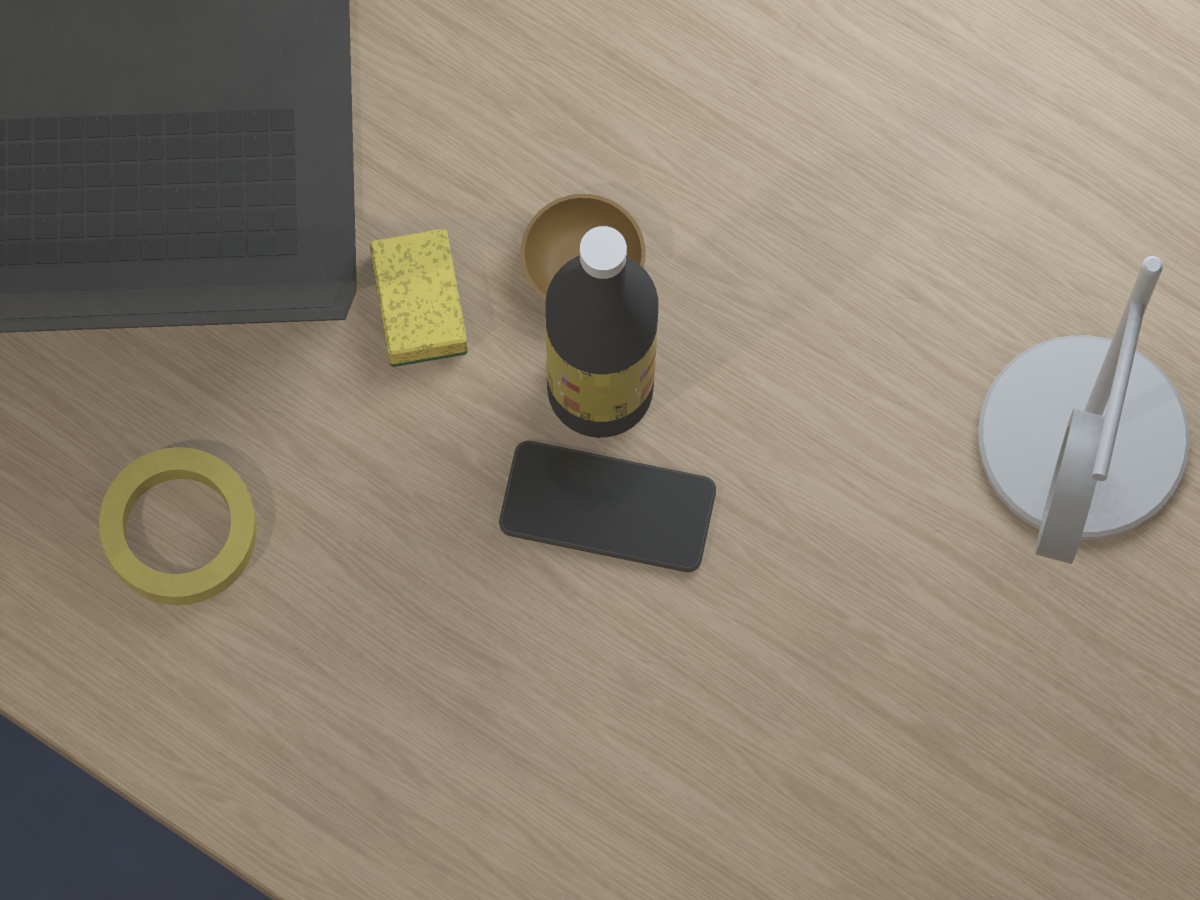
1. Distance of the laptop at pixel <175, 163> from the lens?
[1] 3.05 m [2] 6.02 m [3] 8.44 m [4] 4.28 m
1
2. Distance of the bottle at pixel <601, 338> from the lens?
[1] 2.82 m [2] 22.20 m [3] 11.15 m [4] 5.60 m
1
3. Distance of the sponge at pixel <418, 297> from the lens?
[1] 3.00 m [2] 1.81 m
1
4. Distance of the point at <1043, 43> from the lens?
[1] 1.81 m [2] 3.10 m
2
